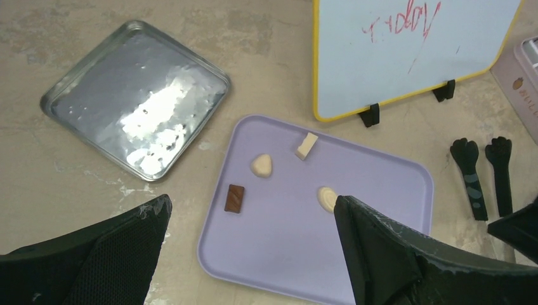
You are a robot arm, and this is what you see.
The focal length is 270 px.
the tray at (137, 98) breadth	190 mm
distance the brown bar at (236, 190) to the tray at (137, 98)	191 mm
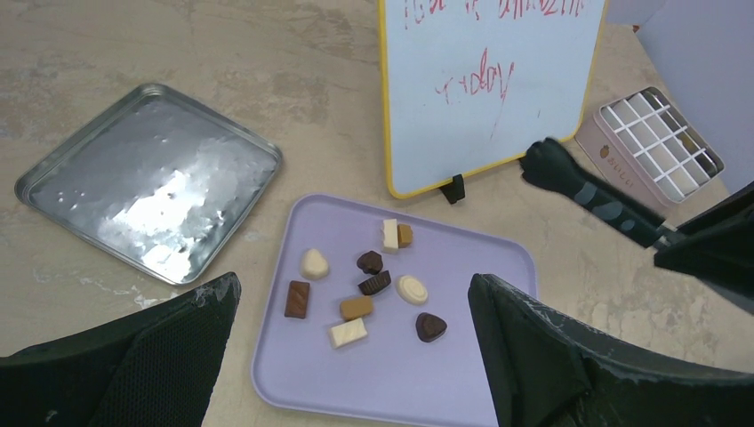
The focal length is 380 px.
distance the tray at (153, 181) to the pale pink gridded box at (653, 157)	706 mm
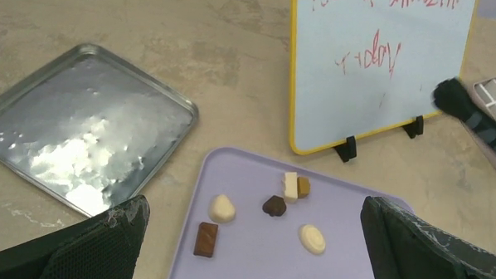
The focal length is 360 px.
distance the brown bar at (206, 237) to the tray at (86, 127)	193 mm
